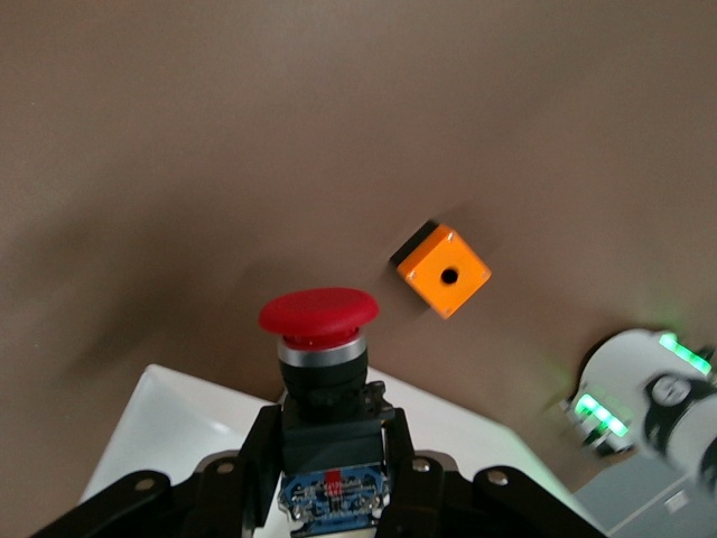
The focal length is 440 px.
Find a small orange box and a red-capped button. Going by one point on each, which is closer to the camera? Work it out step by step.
Small orange box: at (437, 262), depth: about 47.8 cm
Red-capped button: at (322, 318), depth: about 13.5 cm
Comparison: 13.5 < 47.8
Closer: red-capped button
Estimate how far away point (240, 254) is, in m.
0.487
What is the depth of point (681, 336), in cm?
69.3
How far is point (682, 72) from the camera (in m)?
0.533
